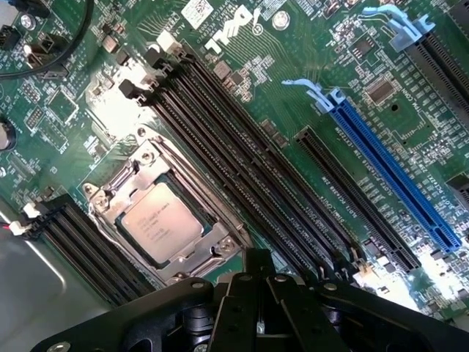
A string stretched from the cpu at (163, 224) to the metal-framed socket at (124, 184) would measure 1.3in.
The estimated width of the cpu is 1.6in.
